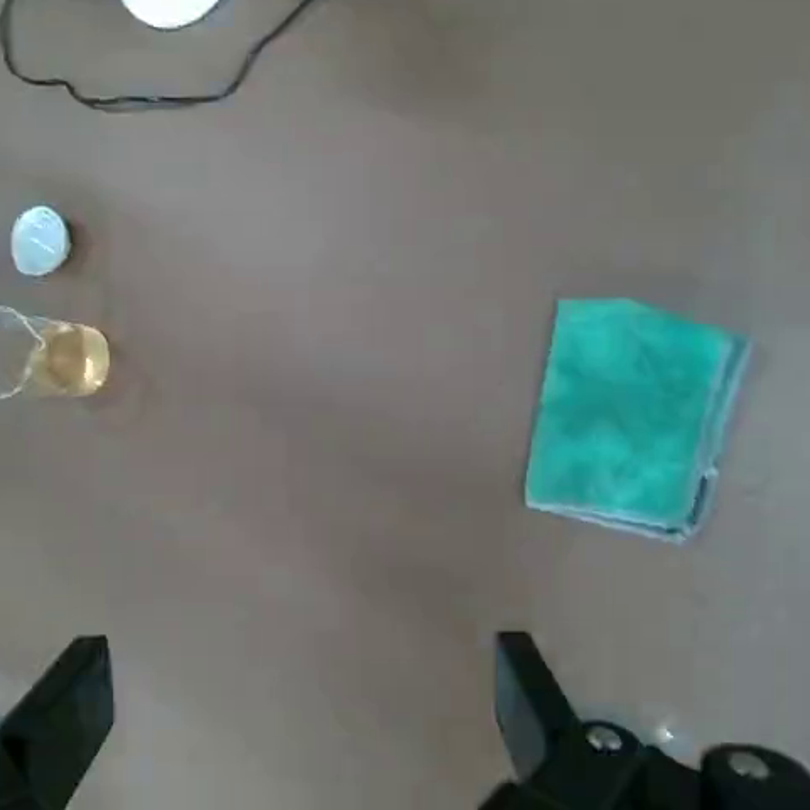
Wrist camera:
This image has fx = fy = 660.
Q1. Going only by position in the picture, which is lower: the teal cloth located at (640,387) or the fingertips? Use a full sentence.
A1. In the picture, the fingertips appear lower than the teal cloth located at (640,387).

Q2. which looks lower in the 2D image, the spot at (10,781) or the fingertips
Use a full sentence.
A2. In the 2D image, the spot at (10,781) appears lower than the fingertips.

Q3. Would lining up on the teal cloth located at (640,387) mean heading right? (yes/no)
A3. yes

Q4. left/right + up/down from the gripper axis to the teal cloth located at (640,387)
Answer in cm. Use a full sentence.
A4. The sideways and vertical offset from the gripper's axis to the teal cloth located at (640,387) is 20.0 centimeters to the right and 3.7 centimeters up.

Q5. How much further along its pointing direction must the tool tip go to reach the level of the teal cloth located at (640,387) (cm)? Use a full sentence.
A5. Moving straight along its axis, the tool tip reaches the level of the teal cloth located at (640,387) after 27.6 centimeters.

